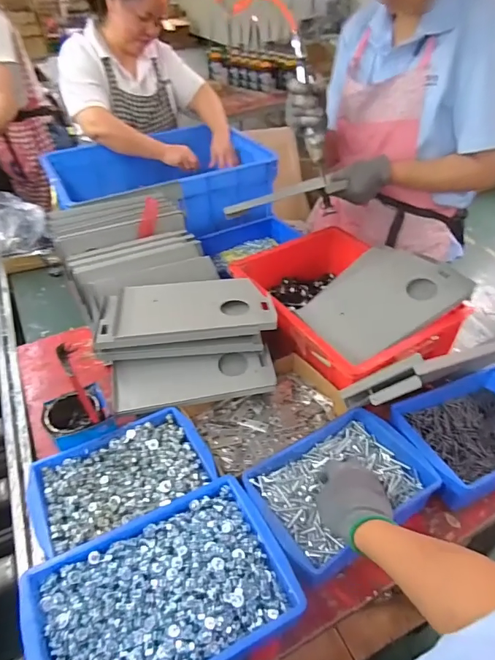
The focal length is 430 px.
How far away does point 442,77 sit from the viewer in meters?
0.85

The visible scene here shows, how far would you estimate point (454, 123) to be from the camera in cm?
88.3

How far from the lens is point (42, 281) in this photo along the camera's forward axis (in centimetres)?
118.4

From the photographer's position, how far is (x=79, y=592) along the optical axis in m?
0.51

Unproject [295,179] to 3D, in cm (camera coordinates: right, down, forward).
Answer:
(20.7, -63.7, 192.1)

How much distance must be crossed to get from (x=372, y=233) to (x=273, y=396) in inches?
20.03

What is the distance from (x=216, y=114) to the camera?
143.3cm

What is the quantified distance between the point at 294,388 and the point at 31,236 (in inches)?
32.83

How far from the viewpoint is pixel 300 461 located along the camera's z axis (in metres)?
0.67

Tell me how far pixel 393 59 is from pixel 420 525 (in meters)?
0.89

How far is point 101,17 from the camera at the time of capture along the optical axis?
138.0 centimetres

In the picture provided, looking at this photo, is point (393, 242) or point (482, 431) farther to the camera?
point (393, 242)

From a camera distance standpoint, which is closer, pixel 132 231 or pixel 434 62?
pixel 434 62

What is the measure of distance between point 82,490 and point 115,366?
0.710 ft

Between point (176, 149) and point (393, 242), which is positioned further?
point (176, 149)

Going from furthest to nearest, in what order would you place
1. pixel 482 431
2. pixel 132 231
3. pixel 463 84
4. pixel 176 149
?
pixel 176 149
pixel 132 231
pixel 463 84
pixel 482 431

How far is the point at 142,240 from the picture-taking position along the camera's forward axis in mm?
983

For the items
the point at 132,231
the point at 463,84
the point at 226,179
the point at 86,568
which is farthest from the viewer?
the point at 226,179

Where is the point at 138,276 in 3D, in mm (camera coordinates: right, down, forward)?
(-223, -104, 898)

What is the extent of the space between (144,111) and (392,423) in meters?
1.27

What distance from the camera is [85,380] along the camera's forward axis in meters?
0.90

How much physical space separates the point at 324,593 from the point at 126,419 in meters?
0.43

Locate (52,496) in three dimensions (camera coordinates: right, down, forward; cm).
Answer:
(-28.4, 24.5, 61.1)
